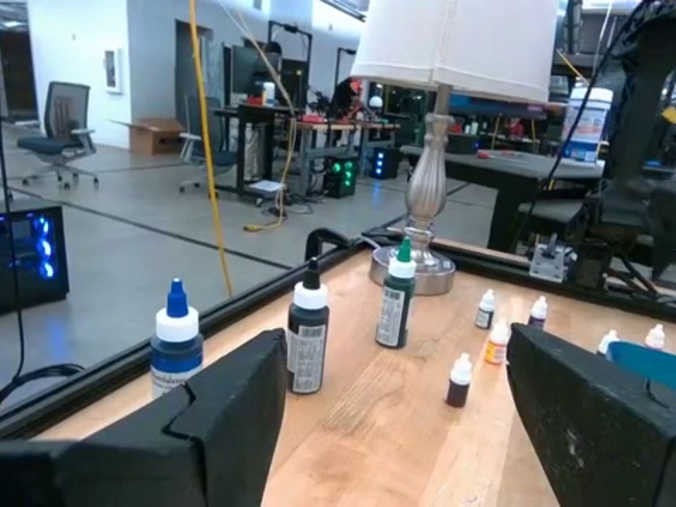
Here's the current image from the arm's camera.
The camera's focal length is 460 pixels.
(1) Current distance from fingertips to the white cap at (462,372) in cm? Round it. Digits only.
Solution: 32
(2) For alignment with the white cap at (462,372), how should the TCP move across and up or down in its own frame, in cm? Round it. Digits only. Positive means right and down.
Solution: (9, 18)
